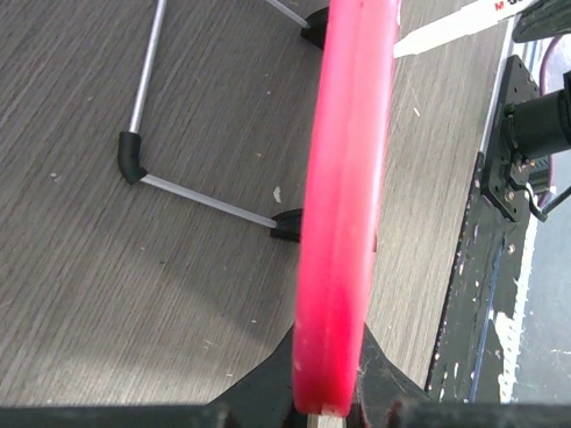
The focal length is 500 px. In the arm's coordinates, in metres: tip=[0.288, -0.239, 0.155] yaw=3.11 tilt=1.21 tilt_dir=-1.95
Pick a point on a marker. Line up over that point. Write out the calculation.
Marker: pixel (485, 9)
Going straight down, the gripper lands at: (142, 343)
Error right in the picture ≈ 0.049 m
Error up in the picture ≈ 0.116 m
Picture right, in the arm's axes = (cos(yaw), sin(yaw)) = (cos(3.11), sin(3.11)) = (-1.000, 0.032)
Picture up, in the arm's axes = (-sin(yaw), cos(yaw)) = (-0.032, -1.000)
Move = error right × picture right + error up × picture up = 0.049 × (-1.000, 0.032) + 0.116 × (-0.032, -1.000) = (-0.053, -0.114) m
Goal = tip + move = (0.288, -0.239) + (-0.053, -0.114) = (0.235, -0.353) m
Length of the move = √((-0.053)² + (-0.114)²) = 0.126 m
Already lined up (within 0.02 m)? 0.126 ≥ 0.02, so no
